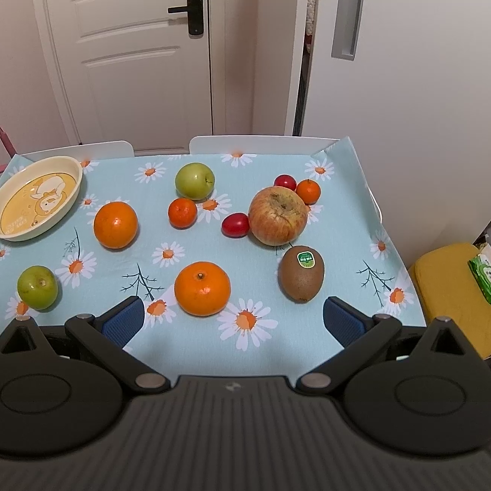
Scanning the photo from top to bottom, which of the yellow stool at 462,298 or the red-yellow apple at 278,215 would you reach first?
the red-yellow apple

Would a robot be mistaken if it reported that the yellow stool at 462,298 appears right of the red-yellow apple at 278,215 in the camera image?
no

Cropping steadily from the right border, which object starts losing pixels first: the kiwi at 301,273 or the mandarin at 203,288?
the kiwi

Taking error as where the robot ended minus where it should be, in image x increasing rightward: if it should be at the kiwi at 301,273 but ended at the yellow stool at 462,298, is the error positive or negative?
positive

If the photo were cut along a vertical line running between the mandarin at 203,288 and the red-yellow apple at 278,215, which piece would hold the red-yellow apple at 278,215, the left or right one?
right

